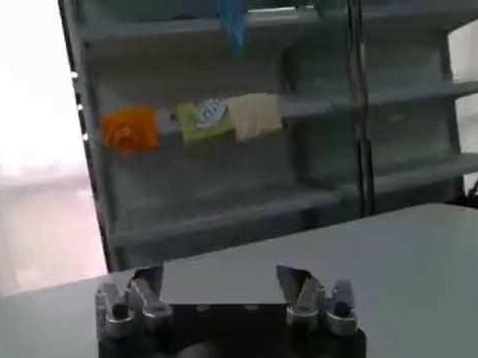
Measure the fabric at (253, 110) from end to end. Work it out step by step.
True span ~ 15.6 cm
Edge pixels: (251, 94), (258, 135)
Apparent span = sqrt((258 - 251)**2 + (135 - 94)**2) = 42 px
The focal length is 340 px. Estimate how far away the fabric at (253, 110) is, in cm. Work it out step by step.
Depth = focal length * true span / apparent span = 340 * 15.6 / 42 = 126.3 cm
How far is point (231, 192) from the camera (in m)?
1.588
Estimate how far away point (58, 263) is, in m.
1.724
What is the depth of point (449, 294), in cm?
42.0
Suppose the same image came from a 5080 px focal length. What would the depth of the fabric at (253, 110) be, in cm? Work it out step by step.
Depth = focal length * true span / apparent span = 5080 * 15.6 / 42 = 1886.9 cm
